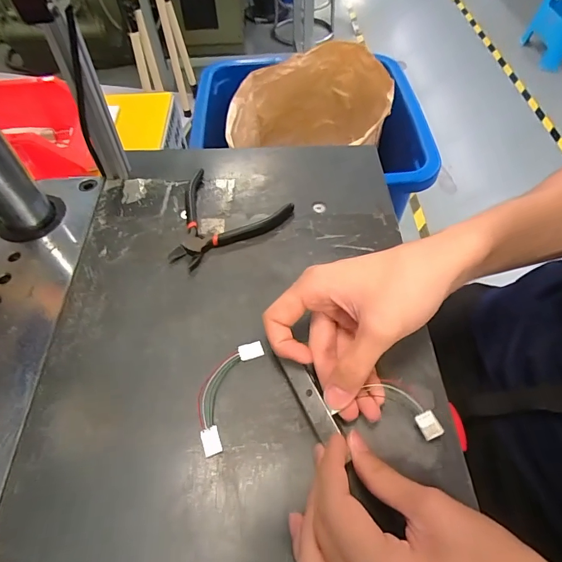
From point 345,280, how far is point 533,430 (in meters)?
0.256

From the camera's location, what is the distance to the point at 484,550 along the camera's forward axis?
18.7cm

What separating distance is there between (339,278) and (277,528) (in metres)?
0.157

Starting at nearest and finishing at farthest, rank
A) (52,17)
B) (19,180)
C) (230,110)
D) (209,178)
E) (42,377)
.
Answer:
1. (52,17)
2. (42,377)
3. (19,180)
4. (209,178)
5. (230,110)

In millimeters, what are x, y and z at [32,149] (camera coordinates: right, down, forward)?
(-275, -145, 436)

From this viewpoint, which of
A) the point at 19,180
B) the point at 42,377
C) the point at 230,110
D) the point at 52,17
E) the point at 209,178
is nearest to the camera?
the point at 52,17

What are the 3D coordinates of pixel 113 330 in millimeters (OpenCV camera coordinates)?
(-132, 39, 311)

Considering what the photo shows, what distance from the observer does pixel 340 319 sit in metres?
0.285

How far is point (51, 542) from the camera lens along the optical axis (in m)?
0.231

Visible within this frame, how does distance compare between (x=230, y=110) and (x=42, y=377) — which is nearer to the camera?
(x=42, y=377)

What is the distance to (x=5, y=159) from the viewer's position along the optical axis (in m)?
0.332

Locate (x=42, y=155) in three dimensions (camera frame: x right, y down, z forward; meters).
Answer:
(-0.268, -0.141, 0.443)

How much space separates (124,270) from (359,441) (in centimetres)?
23.8

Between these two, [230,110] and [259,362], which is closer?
[259,362]

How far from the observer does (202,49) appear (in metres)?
2.376

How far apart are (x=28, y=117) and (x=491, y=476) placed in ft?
2.252

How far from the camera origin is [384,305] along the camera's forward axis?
0.799 feet

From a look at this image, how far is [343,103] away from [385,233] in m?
0.690

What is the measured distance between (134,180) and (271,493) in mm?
328

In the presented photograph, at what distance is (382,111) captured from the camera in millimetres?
817

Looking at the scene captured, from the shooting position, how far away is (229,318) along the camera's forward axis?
0.319 meters

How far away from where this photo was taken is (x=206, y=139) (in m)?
0.997

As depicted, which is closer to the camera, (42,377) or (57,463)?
(57,463)
